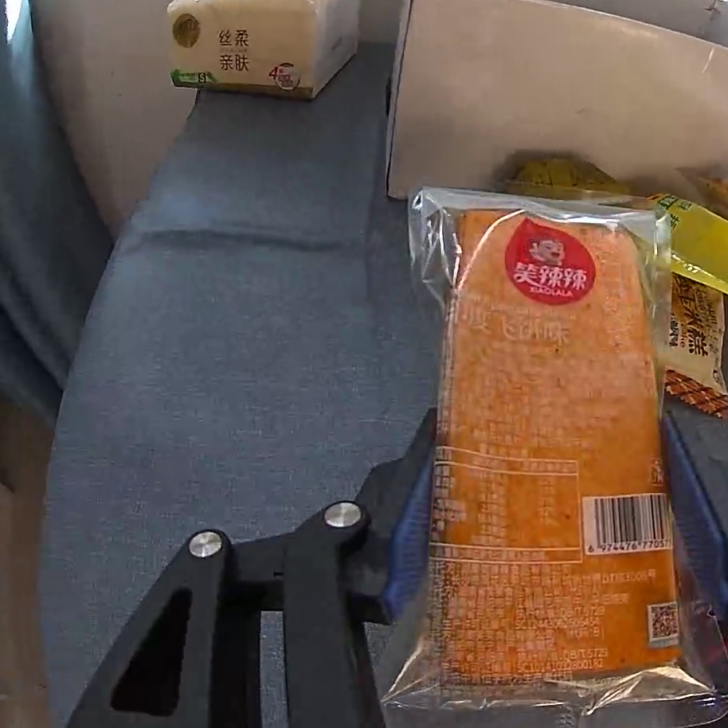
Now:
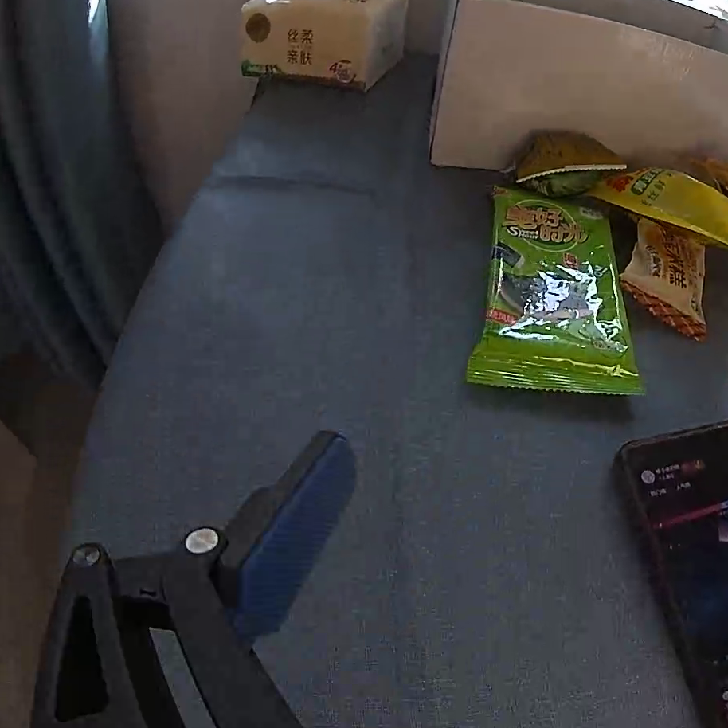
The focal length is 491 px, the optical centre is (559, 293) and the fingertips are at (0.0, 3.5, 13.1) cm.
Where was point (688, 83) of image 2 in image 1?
[702, 91]
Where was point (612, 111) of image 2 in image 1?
[611, 127]
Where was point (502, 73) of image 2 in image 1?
[474, 79]
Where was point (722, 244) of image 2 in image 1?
out of view
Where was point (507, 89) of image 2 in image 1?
[481, 99]
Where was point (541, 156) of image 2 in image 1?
[528, 186]
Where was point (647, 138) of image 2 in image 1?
[651, 157]
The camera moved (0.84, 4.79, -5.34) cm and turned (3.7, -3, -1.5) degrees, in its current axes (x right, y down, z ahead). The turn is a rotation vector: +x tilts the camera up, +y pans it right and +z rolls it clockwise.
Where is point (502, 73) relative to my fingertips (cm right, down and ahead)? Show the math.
Match in image 1: (474, 79)
Lens distortion: too large to triangulate
Depth ≈ 27.7 cm
Right of the camera ≈ -3.4 cm
Down from the camera ≈ -13.4 cm
From the fingertips = (right, down, depth) - fingertips = (-3.4, -13.4, 27.7) - (0.0, 3.5, 13.1) = (-3.4, -16.9, 14.6) cm
Between the fingers? no
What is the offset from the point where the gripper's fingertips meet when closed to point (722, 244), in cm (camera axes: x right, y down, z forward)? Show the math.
Match in image 1: out of view, so can't triangulate
Depth ≈ 27.8 cm
Right of the camera ≈ 9.7 cm
Down from the camera ≈ -2.9 cm
From the fingertips = (right, down, depth) - fingertips = (9.7, -2.9, 27.8) - (0.0, 3.5, 13.1) = (9.7, -6.4, 14.7) cm
Between the fingers? no
